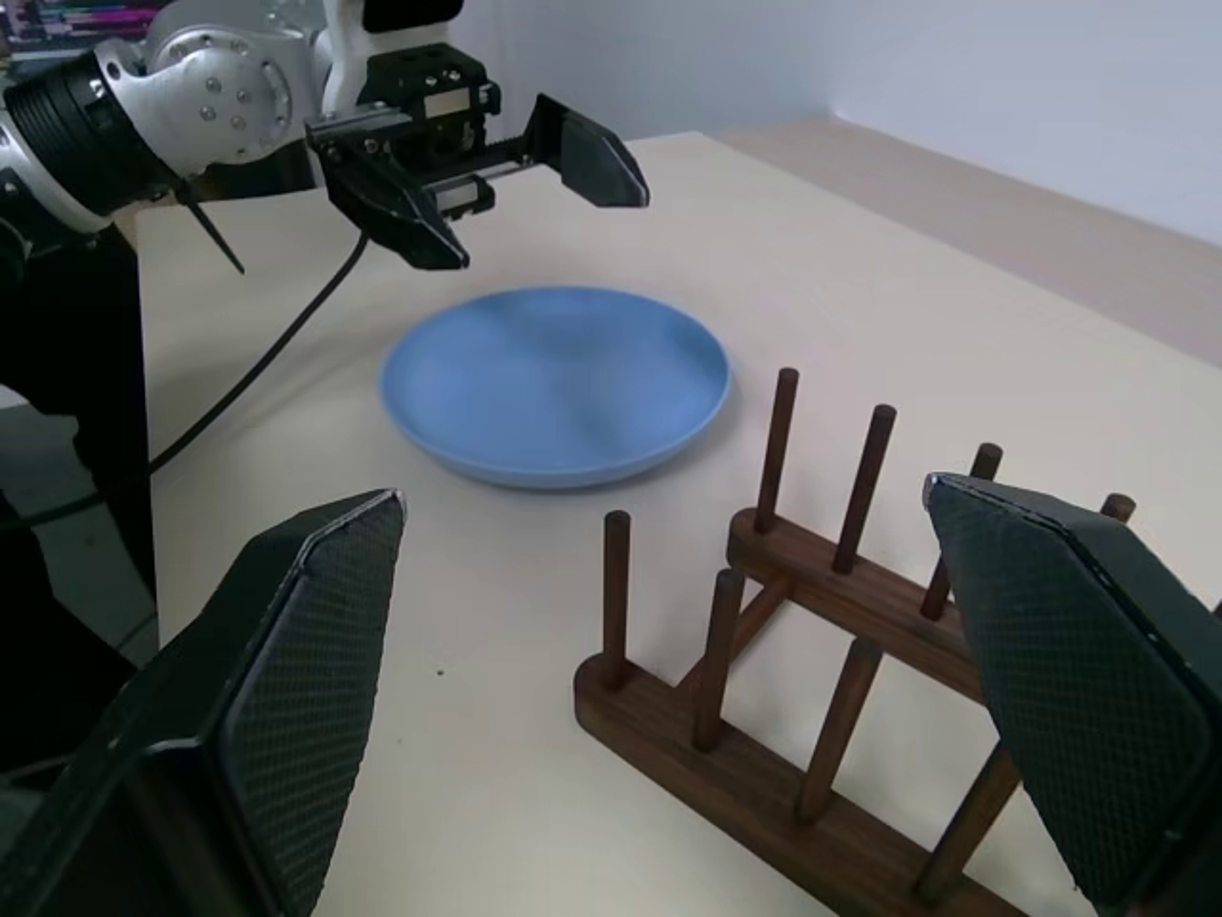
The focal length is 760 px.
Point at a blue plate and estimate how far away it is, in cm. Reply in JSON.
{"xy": [552, 384], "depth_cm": 42.7}
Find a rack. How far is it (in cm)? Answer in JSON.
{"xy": [821, 669], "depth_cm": 28.0}
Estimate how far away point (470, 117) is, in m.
0.311
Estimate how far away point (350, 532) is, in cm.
8.4
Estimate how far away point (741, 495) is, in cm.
35.6
